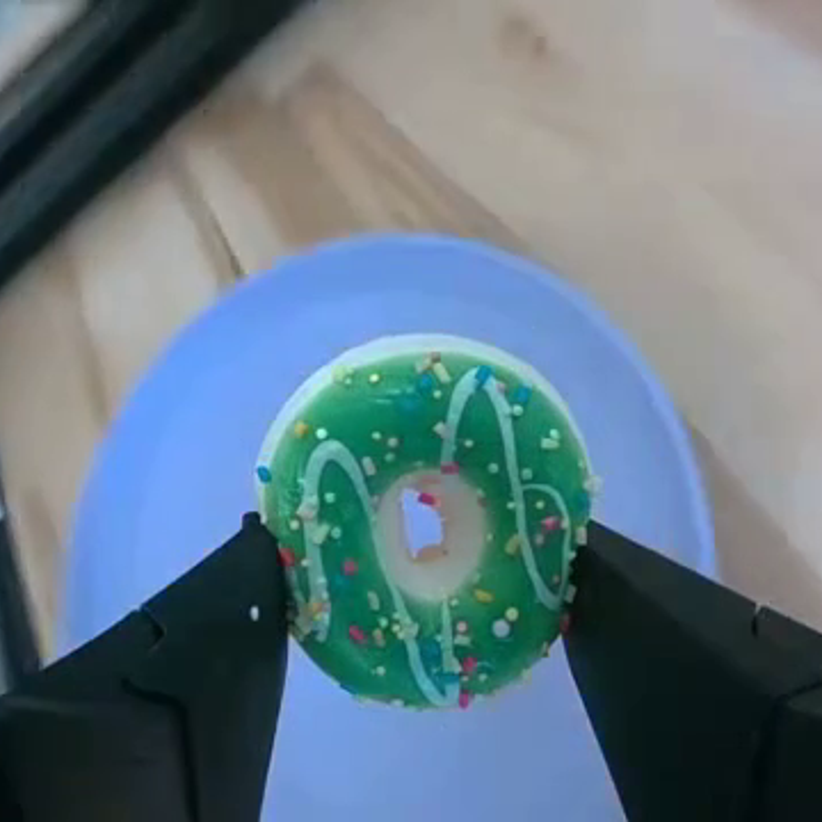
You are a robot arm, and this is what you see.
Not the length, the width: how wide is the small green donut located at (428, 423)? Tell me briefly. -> It's about 4.2 centimetres across.
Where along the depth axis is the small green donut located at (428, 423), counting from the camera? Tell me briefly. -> Its depth is about 9.4 centimetres.
